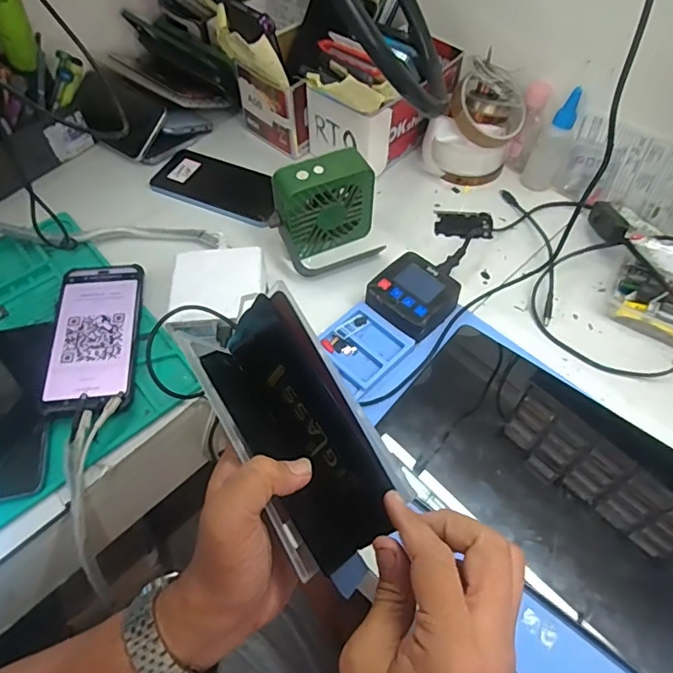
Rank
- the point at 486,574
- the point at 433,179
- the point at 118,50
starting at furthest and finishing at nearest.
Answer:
the point at 118,50
the point at 433,179
the point at 486,574

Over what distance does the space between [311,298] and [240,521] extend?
0.952ft

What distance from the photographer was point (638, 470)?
65.6cm

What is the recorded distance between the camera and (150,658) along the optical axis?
287mm

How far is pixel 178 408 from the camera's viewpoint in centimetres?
45.5

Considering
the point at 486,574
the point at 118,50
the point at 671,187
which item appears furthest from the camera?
the point at 118,50

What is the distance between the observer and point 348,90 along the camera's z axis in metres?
0.506

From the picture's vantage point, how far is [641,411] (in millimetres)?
451

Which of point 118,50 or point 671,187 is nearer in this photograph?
point 671,187

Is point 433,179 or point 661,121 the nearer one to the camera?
point 661,121

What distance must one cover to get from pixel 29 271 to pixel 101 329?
127 mm

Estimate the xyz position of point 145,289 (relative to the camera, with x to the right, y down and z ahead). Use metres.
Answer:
(-0.193, -0.047, 0.517)

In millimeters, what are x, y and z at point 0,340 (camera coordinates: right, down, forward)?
(-504, 6, 768)

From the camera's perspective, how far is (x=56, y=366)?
1.492 feet

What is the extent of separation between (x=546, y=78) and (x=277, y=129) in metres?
0.311

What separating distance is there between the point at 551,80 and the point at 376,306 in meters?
0.335

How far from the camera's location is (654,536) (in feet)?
2.355

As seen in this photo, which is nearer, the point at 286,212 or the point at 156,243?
the point at 286,212

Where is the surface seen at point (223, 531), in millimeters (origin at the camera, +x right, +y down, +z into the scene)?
(-59, 103, 269)

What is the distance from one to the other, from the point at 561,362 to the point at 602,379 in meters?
0.038

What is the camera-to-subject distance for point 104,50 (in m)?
0.678

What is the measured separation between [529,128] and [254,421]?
46.4cm

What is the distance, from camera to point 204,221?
1.862 ft
